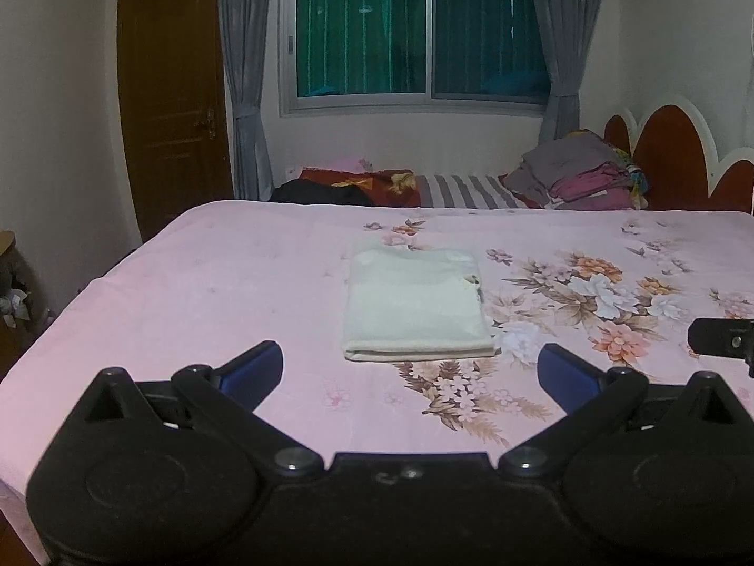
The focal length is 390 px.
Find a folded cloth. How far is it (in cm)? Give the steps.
Location: (414, 309)
Edges: (346, 301), (482, 301)
Size in pixels = 482 − 346 = 136 px
Actual size ≈ 17.7 cm
Distance from the camera = focal length × actual size / size in pixels = 390 × 17.7 / 136 = 50.8 cm
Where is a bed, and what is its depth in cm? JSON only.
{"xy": [210, 274], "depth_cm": 58.5}
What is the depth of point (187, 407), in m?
0.076
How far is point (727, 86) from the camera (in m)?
1.129
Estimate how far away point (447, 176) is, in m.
2.203
